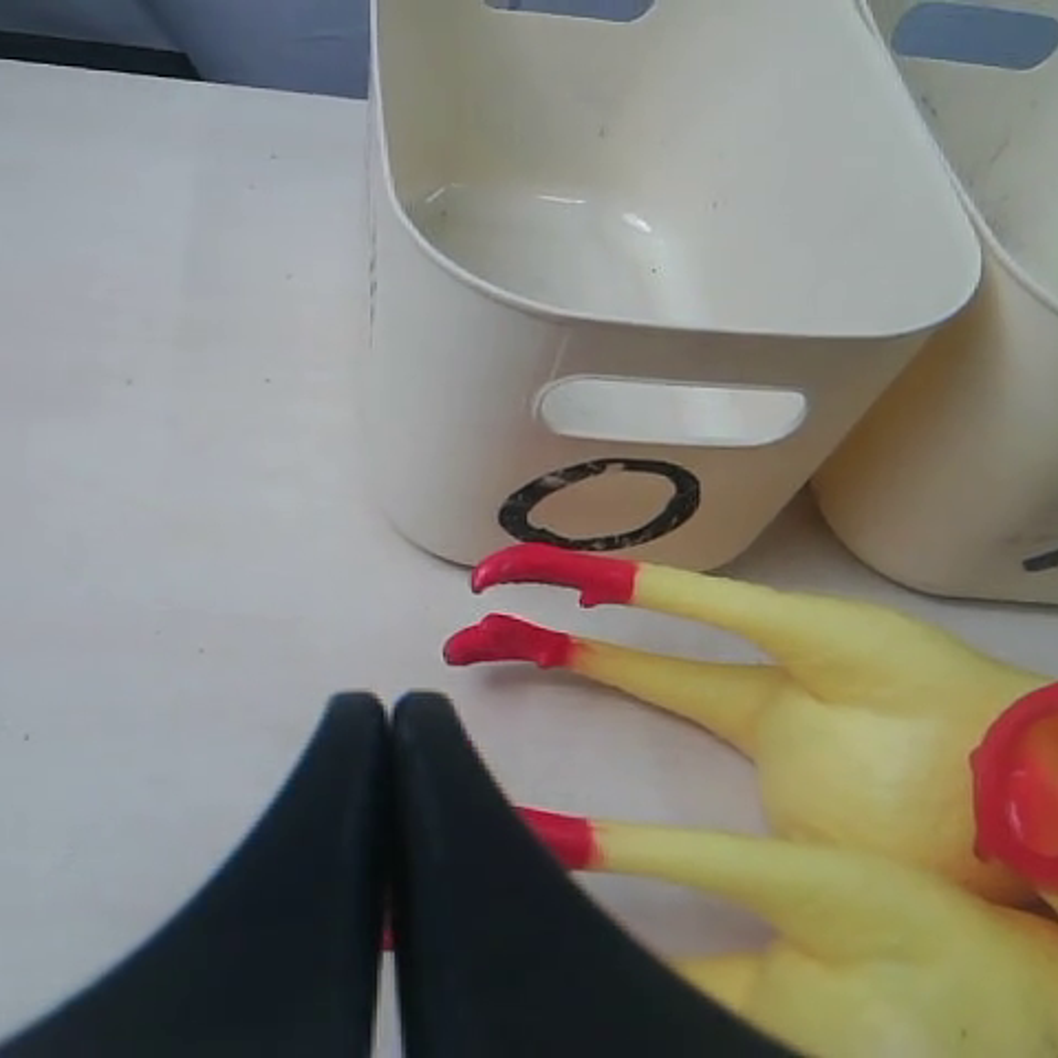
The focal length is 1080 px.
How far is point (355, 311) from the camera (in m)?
0.48
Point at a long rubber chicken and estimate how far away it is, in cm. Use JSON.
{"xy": [871, 706], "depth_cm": 29.8}
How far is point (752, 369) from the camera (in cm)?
30.1
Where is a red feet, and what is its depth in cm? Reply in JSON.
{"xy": [607, 583], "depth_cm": 31.1}
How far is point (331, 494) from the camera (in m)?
0.42
